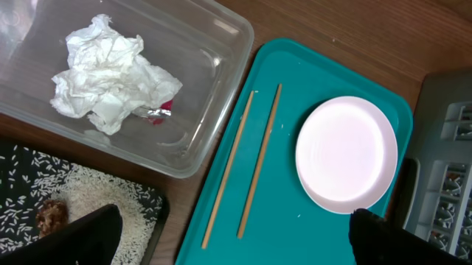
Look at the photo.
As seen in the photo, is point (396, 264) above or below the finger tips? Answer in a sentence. In the photo, point (396, 264) is below the finger tips.
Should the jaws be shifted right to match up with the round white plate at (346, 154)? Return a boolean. true
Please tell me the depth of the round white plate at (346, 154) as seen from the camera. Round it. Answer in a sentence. In this image, the depth of the round white plate at (346, 154) is roughly 40 centimetres.
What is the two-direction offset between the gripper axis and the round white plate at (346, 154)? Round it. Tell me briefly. You'd move 18 centimetres right and 13 centimetres down.
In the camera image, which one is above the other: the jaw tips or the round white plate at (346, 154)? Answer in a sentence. In the camera image, the round white plate at (346, 154) is above the jaw tips.
